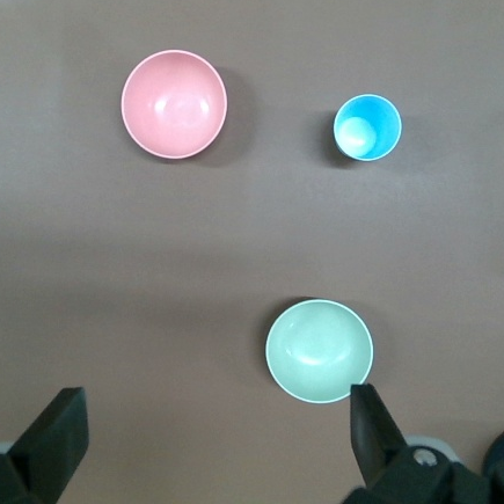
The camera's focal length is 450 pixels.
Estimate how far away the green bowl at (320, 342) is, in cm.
58.7
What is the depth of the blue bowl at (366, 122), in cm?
56.4
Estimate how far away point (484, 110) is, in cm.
58.7
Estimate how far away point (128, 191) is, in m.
0.63
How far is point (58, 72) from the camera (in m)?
0.63
